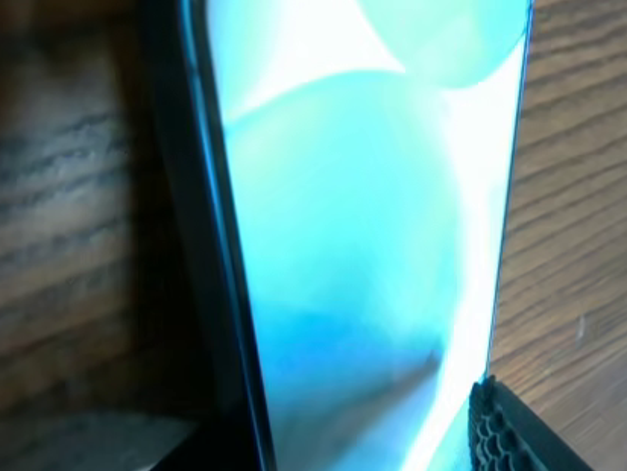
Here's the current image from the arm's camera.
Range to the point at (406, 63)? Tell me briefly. The point at (406, 63) appears at a camera distance of 70mm.
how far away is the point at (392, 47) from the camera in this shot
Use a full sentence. The picture puts the point at (392, 47) at a depth of 68mm.
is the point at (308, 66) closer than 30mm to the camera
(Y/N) N.
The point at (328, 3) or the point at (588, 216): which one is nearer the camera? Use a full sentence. Of the point at (328, 3) and the point at (588, 216), the one in front from the camera's view is the point at (328, 3).
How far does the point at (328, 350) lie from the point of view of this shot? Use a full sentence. The point at (328, 350) has a depth from the camera of 83mm.
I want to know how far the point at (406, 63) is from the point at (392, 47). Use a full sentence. Between the point at (406, 63) and the point at (392, 47), the distance is 4mm.
